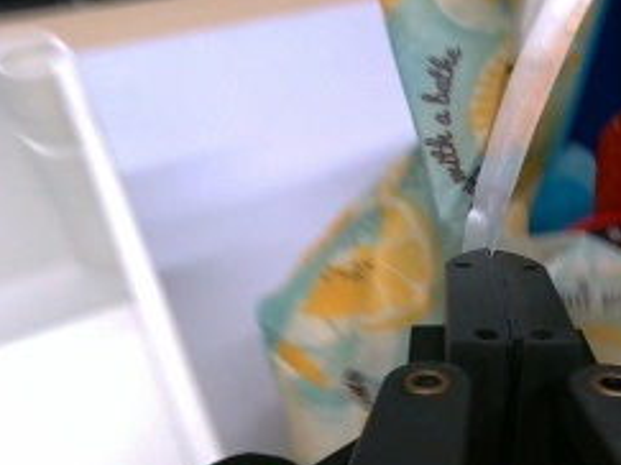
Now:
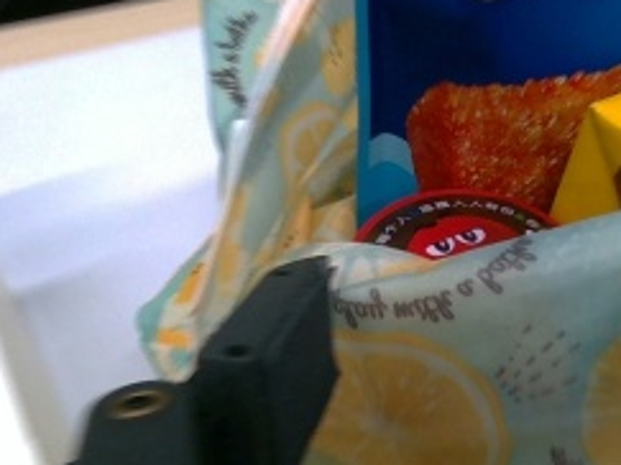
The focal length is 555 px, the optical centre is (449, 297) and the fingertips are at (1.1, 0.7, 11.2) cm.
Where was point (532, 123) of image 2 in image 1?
out of view
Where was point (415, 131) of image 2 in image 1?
[608, 145]
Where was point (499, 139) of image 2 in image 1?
out of view
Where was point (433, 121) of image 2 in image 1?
out of view
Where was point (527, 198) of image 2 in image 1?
out of view
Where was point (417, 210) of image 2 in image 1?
[605, 236]
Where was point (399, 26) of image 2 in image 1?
out of view
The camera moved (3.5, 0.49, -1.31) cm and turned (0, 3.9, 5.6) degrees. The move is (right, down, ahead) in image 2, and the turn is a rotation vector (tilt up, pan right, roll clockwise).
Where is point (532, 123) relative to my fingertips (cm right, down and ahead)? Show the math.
Same point in image 1: out of view, so can't triangulate
Depth ≈ 14.7 cm
Right of the camera = (x − centre x) × depth ÷ focal length = (532 − 449) × 14.7 ÷ 555 = 2.2 cm
Down from the camera = (y − centre y) × depth ÷ focal length = (123 − 297) × 14.7 ÷ 555 = -4.6 cm
From the fingertips = (right, down, depth) − fingertips = (2.2, -4.6, 14.7) − (1.1, 0.7, 11.2) = (1.1, -5.3, 3.5) cm
If I closed now, would that point be between the fingertips? no
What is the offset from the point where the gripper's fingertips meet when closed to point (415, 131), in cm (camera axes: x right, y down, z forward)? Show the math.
Same point in image 1: (608, 145)
Lens distortion: small
Corrected for the turn = (608, 145) rotated by (0, -3.9, -5.6) degrees = (553, 135)
Disparity in x = 553 − 415 = 138 px
Pixels from centre = 553 − 449 = 104 px
Depth = (focal length × move right − pixels from centre × move ahead) ÷ disparity = (555 × 3.5 − 104 × (-1.31)) ÷ 138 = (1942.5 − (-136.24)) ÷ 138 = 2078.74 ÷ 138 = 15.1 cm
Right of the camera = (x − centre x) × depth ÷ focal length = (415 − 449) × 15.1 ÷ 555 = -0.9 cm
Down from the camera = (y − centre y) × depth ÷ focal length = (131 − 297) × 15.1 ÷ 555 = -4.5 cm
From the fingertips = (right, down, depth) − fingertips = (-0.9, -4.5, 15.1) − (1.1, 0.7, 11.2) = (-2.0, -5.2, 3.9) cm
If I closed now, would that point be between the fingertips? no
